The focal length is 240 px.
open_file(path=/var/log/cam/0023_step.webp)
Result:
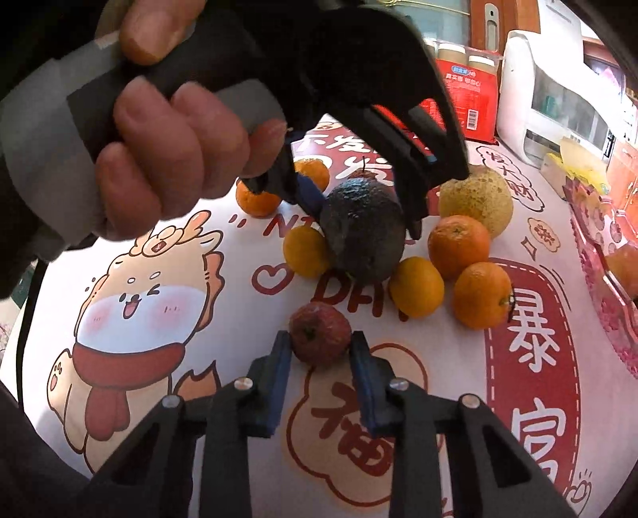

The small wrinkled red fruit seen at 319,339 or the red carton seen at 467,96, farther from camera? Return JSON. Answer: {"result": "red carton"}
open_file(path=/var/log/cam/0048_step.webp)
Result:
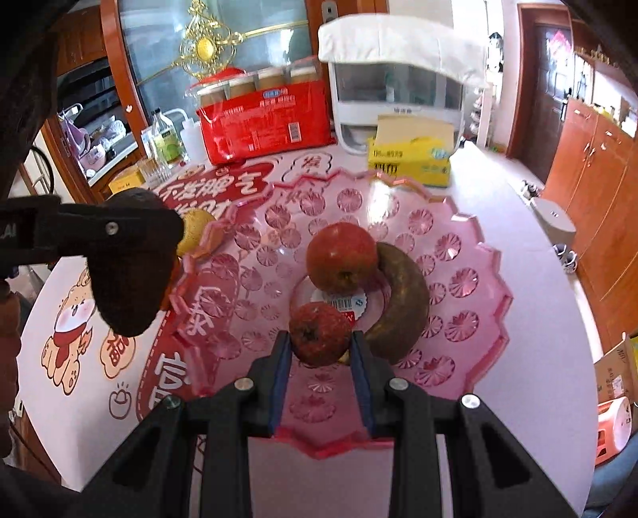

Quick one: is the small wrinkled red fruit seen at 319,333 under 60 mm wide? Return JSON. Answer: {"result": true}
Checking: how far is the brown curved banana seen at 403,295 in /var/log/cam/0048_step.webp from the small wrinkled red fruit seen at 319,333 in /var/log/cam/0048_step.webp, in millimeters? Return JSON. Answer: {"result_mm": 99}
